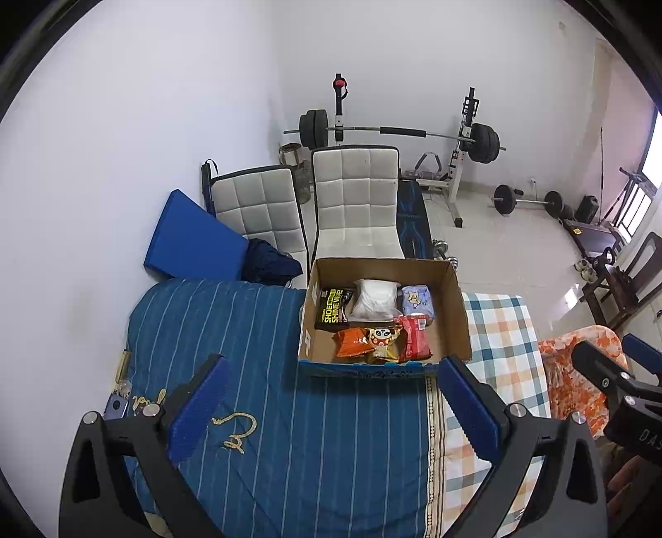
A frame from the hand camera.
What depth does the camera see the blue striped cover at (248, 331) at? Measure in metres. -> approx. 0.591 metres
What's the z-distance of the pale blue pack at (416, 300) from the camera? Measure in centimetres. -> approx. 57.8 centimetres
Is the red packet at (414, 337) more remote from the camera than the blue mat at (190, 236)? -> no
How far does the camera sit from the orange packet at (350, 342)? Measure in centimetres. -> approx. 51.4 centimetres
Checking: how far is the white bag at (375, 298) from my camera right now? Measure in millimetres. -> approx. 570 millimetres
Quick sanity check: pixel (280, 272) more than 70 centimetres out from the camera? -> yes
